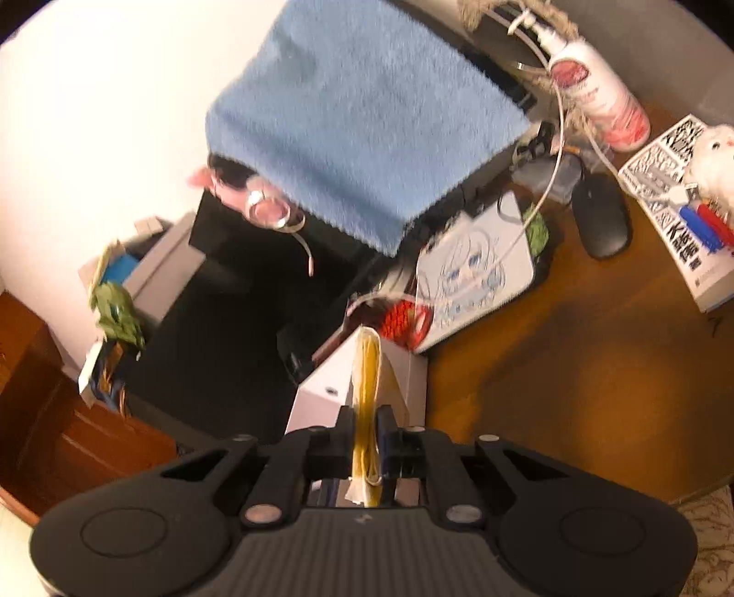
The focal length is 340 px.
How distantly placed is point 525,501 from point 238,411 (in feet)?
2.019

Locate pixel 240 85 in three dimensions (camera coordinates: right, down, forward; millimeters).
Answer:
(-181, -357, 373)

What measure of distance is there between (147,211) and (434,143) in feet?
2.535

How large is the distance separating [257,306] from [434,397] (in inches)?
17.61

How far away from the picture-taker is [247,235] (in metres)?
0.613

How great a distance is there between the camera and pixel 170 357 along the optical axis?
570 millimetres

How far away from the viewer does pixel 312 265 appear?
0.626m

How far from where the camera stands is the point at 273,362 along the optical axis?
681 mm

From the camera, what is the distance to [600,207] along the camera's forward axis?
0.270 meters

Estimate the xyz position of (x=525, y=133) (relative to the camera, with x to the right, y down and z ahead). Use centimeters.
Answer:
(23.2, -28.9, 39.6)

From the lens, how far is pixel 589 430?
223 millimetres

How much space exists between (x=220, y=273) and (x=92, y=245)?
26.23 inches

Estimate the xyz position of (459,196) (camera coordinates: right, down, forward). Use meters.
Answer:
(0.171, -0.249, 0.576)

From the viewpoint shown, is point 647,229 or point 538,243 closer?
point 647,229

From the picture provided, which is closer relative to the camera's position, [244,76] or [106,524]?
[106,524]

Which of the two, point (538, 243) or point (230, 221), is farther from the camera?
point (230, 221)

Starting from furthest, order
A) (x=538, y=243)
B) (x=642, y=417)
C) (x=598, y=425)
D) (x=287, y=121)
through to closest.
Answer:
(x=287, y=121)
(x=538, y=243)
(x=598, y=425)
(x=642, y=417)

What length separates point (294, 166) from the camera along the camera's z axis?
0.454m

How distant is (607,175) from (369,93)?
320 mm

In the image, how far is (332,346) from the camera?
2.039ft

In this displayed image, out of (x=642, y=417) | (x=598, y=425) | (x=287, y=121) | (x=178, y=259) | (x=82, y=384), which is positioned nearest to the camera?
(x=642, y=417)

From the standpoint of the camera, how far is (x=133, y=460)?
1.752 meters

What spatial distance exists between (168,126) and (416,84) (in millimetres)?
571
